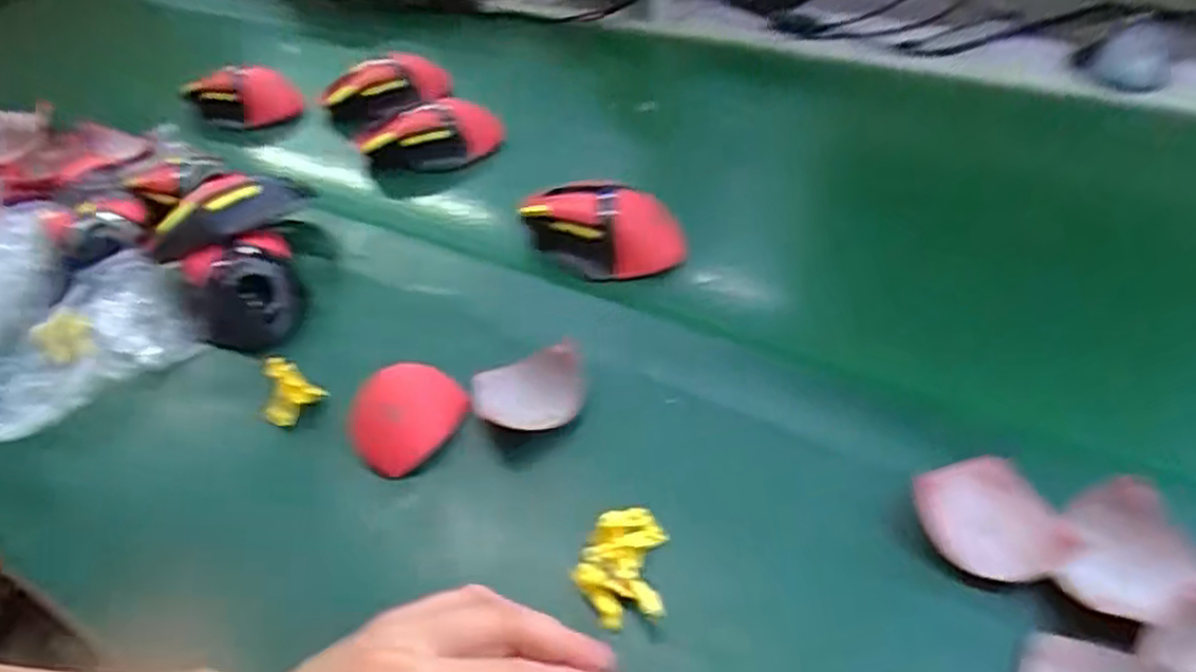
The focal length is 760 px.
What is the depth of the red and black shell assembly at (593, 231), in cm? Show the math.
Endpoints: (529, 234), (681, 227)
True size ≈ 10.3 cm
Apparent size = √((681 - 529)² + (234 - 227)²) = 152 px
Depth = focal length · true size / apparent size = 760 · 10.3 / 152 = 51.5 cm
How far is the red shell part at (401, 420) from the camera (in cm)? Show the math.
Endpoints: (360, 459), (446, 373)
True size ≈ 6.6 cm
Apparent size = √((446 - 360)² + (459 - 373)²) = 122 px
Depth = focal length · true size / apparent size = 760 · 6.6 / 122 = 41.1 cm
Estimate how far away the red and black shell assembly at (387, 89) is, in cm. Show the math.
Endpoints: (330, 119), (447, 71)
True size ≈ 12.4 cm
Apparent size = √((447 - 330)² + (119 - 71)²) = 126 px
Depth = focal length · true size / apparent size = 760 · 12.4 / 126 = 74.8 cm
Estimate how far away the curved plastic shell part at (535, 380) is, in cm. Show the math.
Endpoints: (471, 387), (585, 387)
True size ≈ 6.3 cm
Apparent size = 585 - 471 = 114 px
Depth = focal length · true size / apparent size = 760 · 6.3 / 114 = 42.0 cm
